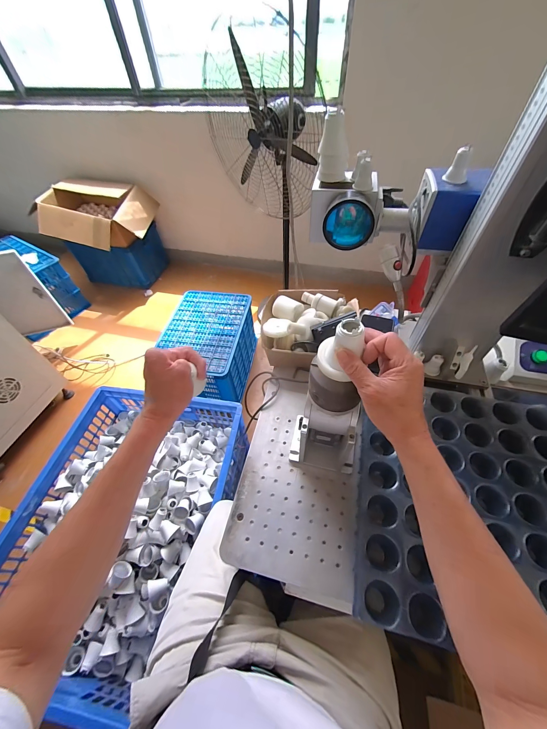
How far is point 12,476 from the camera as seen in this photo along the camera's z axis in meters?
1.391

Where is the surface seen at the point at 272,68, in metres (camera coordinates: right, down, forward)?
(-0.003, -1.062, 0.972)

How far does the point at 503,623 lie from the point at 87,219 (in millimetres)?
2489

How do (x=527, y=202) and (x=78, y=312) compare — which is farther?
(x=78, y=312)

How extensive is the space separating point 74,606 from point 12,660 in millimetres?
46

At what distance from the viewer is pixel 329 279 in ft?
5.675

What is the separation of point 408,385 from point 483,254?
0.274 m

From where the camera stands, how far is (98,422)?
115.1 cm

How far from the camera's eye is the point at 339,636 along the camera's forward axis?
0.449 metres

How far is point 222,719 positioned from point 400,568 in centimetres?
25.5

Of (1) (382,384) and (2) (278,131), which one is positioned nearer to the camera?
(1) (382,384)

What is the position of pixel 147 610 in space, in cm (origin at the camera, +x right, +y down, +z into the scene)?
(-37.5, 73.2, 80.6)

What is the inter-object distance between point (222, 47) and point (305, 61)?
22.65 inches

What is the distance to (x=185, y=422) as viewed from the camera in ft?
3.859

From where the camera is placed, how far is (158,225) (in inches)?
87.24

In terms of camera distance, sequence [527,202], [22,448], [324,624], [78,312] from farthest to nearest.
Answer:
[78,312] > [22,448] > [324,624] > [527,202]

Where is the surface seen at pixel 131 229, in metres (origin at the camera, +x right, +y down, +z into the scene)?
(-1.012, -0.967, 1.933)

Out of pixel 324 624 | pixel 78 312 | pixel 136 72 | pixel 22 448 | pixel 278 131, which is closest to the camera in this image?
pixel 324 624

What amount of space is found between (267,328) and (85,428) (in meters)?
0.930

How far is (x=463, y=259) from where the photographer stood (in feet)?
1.379

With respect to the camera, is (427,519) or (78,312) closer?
(427,519)

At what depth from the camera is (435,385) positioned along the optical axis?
598 mm

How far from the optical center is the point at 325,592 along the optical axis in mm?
411
